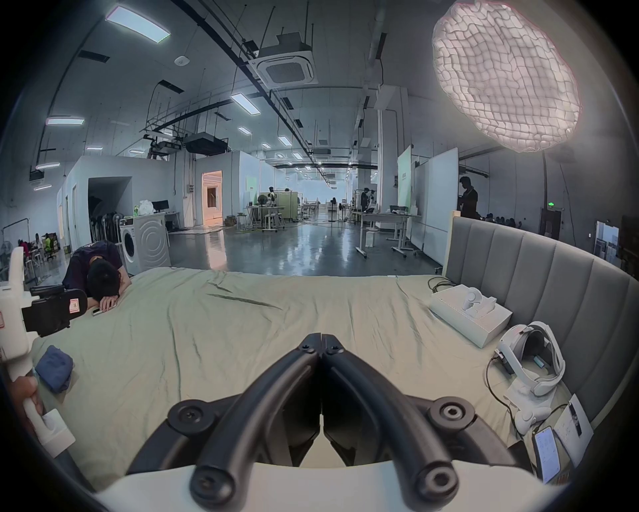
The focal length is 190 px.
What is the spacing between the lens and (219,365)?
0.389 metres

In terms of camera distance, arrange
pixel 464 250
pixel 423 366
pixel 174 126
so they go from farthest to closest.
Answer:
pixel 174 126
pixel 464 250
pixel 423 366

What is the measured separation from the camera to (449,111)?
447.7 centimetres

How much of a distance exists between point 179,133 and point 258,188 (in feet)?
13.254

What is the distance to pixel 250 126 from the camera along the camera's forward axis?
601.7 cm

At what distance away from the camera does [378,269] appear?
102.61 inches

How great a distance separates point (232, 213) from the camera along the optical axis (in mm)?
6799

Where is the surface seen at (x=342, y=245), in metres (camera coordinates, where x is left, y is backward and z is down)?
(-0.502, -4.002, -0.230)

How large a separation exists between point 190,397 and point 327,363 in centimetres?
43.2

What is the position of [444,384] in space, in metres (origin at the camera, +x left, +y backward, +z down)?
(-0.301, -0.322, 0.306)

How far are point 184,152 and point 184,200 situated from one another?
1.945 metres

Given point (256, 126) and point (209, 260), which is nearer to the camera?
point (209, 260)

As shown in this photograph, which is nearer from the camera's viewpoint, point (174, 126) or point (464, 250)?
point (464, 250)

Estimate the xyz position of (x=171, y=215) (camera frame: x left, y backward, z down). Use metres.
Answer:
(5.873, -5.955, -1.635)

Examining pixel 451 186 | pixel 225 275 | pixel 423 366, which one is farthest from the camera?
pixel 451 186

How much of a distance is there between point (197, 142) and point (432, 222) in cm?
742.0

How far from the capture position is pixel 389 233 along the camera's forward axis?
211.21 inches

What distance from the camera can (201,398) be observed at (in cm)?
28.2

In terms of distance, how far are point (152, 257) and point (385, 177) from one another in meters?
6.131

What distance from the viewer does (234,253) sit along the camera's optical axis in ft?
11.242

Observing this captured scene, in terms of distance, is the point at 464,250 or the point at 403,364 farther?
the point at 464,250

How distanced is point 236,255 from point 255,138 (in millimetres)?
6036

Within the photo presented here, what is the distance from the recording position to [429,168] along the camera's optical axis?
291.8 centimetres
